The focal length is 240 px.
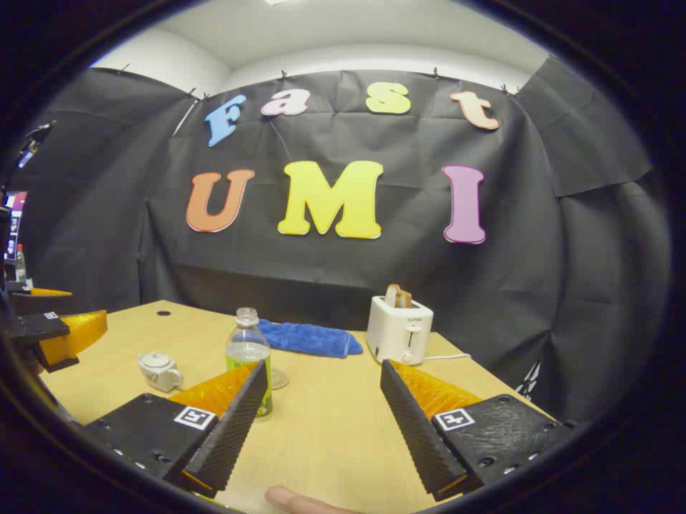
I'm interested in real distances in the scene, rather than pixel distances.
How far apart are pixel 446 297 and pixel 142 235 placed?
55.95 inches

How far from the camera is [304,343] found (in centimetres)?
56.4

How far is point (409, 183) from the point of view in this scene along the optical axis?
734 mm

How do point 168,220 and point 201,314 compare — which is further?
point 168,220

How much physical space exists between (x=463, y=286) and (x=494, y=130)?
767mm

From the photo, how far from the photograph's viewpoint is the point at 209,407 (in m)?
0.07

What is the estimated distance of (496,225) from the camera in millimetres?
645

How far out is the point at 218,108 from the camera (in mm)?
934

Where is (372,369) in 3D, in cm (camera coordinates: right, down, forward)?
(7.5, 30.3, 48.9)

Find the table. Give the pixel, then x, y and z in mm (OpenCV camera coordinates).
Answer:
[326, 427], at (-19, 298, 260)

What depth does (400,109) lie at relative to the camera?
30.46 inches

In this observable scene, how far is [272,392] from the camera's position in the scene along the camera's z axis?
1.147 feet

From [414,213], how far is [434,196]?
0.10 metres

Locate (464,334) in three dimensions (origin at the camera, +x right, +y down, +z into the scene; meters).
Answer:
(0.425, 0.298, 0.676)

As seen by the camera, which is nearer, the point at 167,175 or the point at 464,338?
the point at 464,338

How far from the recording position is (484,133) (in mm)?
680

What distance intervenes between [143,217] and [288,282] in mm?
931

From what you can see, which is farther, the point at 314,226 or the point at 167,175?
the point at 167,175
